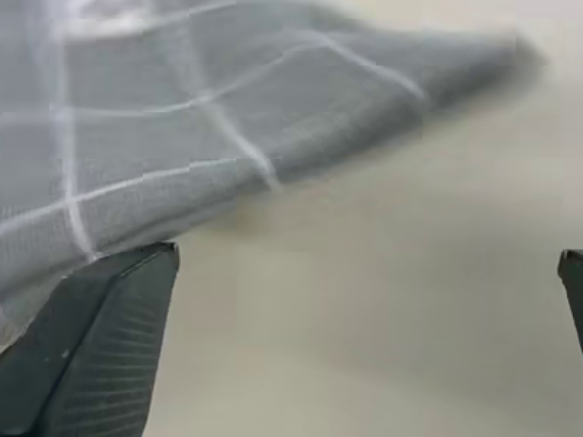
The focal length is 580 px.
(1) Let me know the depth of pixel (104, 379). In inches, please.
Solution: 2.8 inches
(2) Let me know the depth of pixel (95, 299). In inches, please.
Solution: 2.8 inches
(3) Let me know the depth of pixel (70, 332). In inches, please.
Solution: 2.6 inches
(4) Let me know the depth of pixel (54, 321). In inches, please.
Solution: 2.7 inches
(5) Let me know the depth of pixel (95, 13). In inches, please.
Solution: 10.9 inches
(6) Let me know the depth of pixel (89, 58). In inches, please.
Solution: 10.1 inches
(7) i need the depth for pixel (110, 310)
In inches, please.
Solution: 2.9 inches
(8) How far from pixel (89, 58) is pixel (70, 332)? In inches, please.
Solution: 8.5 inches
